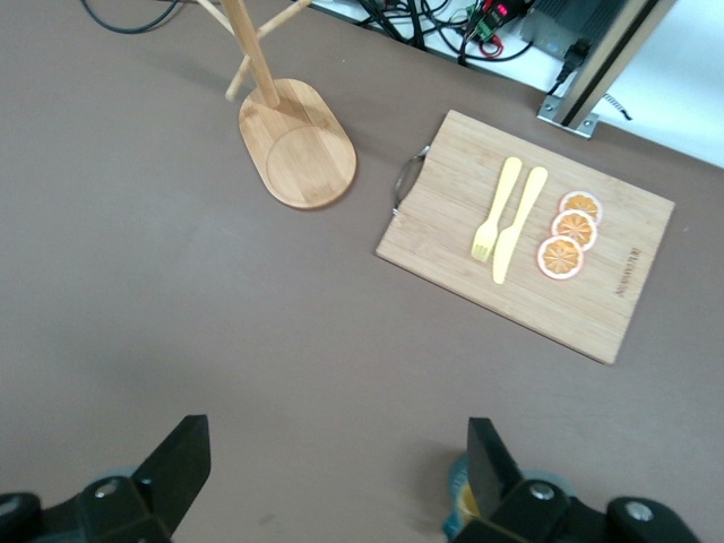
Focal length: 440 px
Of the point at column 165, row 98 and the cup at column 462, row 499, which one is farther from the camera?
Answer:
The point at column 165, row 98
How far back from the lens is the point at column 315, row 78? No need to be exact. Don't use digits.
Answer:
Sixty-seven centimetres
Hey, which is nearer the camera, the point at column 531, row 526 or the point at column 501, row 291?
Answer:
The point at column 531, row 526
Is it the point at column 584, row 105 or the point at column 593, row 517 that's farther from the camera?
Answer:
The point at column 584, row 105
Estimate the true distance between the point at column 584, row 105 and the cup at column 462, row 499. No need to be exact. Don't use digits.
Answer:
Fifty-one centimetres
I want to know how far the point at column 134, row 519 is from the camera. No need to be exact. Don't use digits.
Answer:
Nine centimetres
